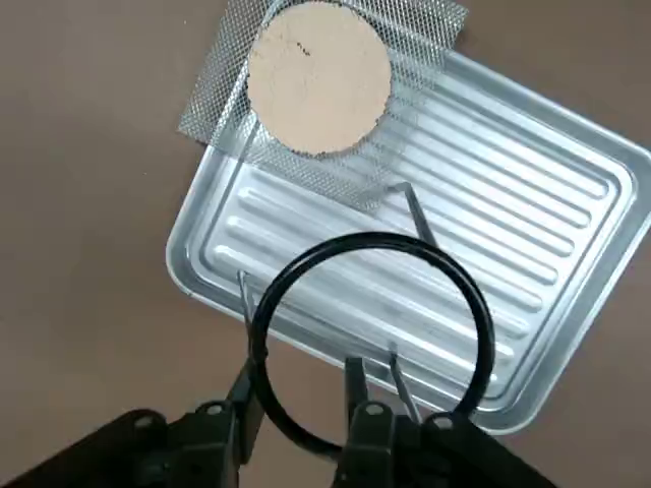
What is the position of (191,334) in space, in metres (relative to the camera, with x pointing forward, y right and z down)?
(0.265, -0.091, 0.057)

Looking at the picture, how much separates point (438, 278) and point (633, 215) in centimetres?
12.2

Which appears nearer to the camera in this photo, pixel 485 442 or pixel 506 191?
pixel 485 442

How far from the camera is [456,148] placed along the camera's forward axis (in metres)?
0.240

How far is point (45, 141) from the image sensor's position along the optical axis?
25.0 cm

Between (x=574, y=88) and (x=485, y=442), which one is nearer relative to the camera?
(x=485, y=442)

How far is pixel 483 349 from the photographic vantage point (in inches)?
5.80

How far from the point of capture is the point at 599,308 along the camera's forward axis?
9.50 inches

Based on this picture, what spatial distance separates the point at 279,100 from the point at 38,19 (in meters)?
0.158

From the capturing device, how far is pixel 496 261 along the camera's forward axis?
24.9cm

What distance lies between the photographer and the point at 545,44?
0.763 ft

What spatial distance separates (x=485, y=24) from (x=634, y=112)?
0.342 ft

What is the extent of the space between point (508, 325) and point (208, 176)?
0.213m

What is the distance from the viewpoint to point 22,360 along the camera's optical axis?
271 millimetres

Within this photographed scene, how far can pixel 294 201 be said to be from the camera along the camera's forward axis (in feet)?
0.812

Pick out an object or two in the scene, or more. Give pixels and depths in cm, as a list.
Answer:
- ribbed silver tray (529,233): 24.6 cm
- tripod (366,239): 14.0 cm

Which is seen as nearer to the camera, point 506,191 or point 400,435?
point 400,435

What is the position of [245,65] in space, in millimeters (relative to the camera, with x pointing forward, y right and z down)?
(233, -48, -110)
